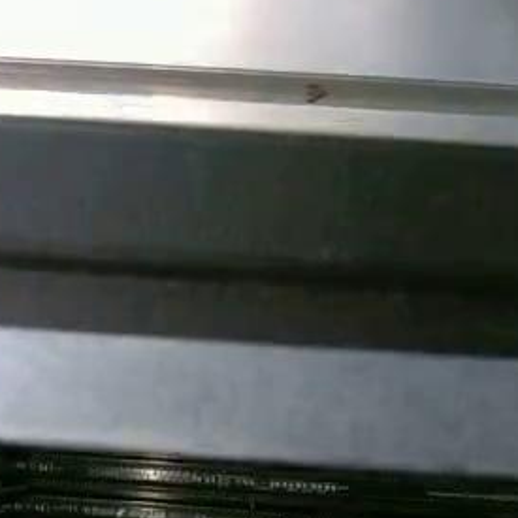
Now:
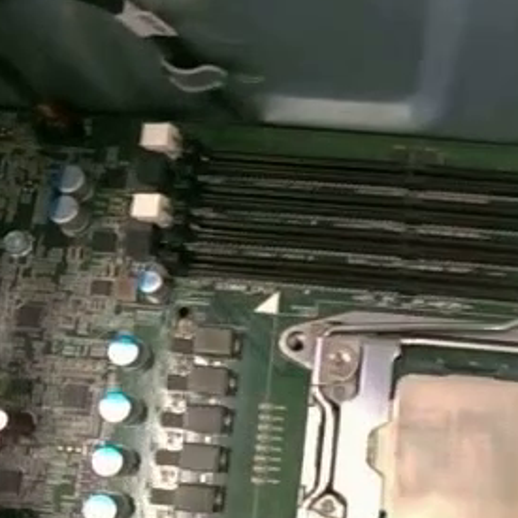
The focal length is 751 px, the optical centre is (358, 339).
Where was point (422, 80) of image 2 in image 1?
hidden
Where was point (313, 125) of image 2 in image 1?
hidden
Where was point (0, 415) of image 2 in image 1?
out of view
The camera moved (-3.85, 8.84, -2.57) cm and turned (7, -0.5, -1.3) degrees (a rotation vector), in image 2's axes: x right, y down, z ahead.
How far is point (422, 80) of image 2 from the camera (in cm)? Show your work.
Same point in image 1: hidden, so can't triangulate
Depth by eye ≈ 19.2 cm
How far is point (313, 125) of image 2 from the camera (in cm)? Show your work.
Same point in image 1: hidden, so can't triangulate
Depth by eye ≈ 21.7 cm
